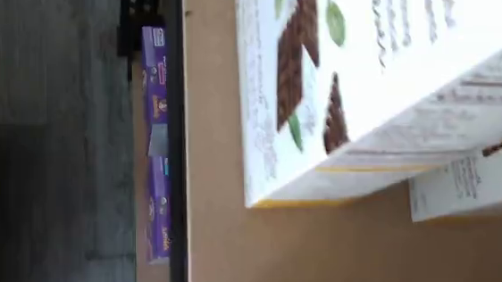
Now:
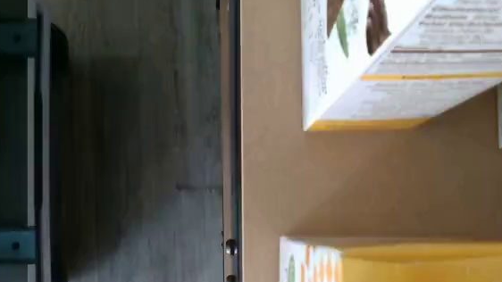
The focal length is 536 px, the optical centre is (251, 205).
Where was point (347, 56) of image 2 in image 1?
[301, 151]
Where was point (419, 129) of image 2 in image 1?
[346, 207]
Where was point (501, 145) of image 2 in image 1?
[414, 220]
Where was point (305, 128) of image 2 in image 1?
[247, 206]
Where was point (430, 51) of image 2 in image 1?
[375, 152]
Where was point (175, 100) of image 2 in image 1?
[85, 168]
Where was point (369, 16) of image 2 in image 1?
[327, 123]
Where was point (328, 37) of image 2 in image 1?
[278, 131]
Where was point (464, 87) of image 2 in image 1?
[392, 176]
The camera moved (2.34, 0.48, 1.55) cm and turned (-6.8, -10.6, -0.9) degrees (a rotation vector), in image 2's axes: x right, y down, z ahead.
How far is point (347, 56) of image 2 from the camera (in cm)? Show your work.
In image 1: (301, 151)
Lens distortion: small
With the camera's turn undone = (301, 151) rotated by (6.8, 10.6, 0.9) degrees = (408, 84)
Disparity in x = 408 - 347 = 61 px
Pixels from centre = 408 - 251 = 157 px
Depth = (focal length * move right - pixels from centre * move ahead) / disparity = (536 * 2.34 - 157 * 1.55) / 61 = (1254.24 - 243.35) / 61 = 1010.89 / 61 = 16.6 cm
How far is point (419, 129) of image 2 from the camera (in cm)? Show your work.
In image 1: (346, 207)
Lens distortion: small
With the camera's turn undone = (346, 207) rotated by (6.8, 10.6, 0.9) degrees = (455, 144)
Disparity in x = 455 - 419 = 36 px
Pixels from centre = 455 - 251 = 204 px
Depth = (focal length * move right - pixels from centre * move ahead) / disparity = (536 * 2.34 - 204 * 1.55) / 36 = (1254.24 - 316.2) / 36 = 938.04 / 36 = 26.1 cm
